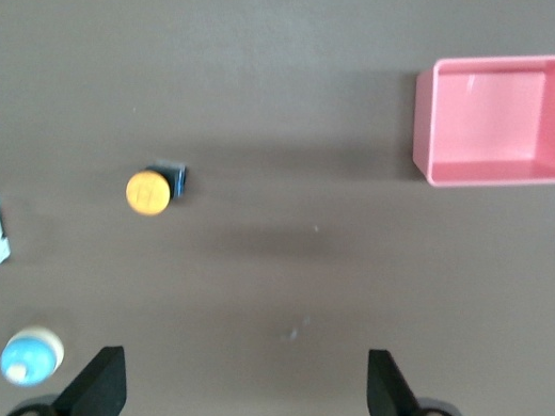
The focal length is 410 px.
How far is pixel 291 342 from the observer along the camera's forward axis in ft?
1.629

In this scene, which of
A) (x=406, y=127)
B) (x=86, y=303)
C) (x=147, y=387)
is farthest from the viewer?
(x=147, y=387)

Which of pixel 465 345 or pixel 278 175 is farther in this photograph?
pixel 465 345

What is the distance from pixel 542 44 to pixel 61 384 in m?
0.668

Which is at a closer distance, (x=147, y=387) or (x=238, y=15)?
(x=238, y=15)

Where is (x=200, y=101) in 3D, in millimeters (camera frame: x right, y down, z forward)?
(-79, -108, 421)

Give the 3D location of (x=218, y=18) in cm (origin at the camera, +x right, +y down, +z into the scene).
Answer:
(-5.8, -18.4, 40.0)

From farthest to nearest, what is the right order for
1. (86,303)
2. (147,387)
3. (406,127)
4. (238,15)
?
1. (147,387)
2. (86,303)
3. (406,127)
4. (238,15)

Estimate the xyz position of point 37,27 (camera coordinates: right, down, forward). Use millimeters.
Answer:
(-235, -178, 403)

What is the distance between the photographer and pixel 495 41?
0.403m

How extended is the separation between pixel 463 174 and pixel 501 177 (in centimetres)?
3.2

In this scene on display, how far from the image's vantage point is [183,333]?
0.495m

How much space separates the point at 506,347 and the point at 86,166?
0.530 m

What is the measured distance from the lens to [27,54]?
0.410 metres

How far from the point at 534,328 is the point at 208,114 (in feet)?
1.483

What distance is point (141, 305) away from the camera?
19.08 inches

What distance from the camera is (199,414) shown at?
0.526 meters

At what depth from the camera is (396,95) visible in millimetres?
418

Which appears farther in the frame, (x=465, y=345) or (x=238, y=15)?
(x=465, y=345)

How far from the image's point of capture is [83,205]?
452 mm

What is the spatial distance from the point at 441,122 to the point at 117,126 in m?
0.335

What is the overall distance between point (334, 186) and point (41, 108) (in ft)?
1.038

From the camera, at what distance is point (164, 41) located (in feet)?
1.332
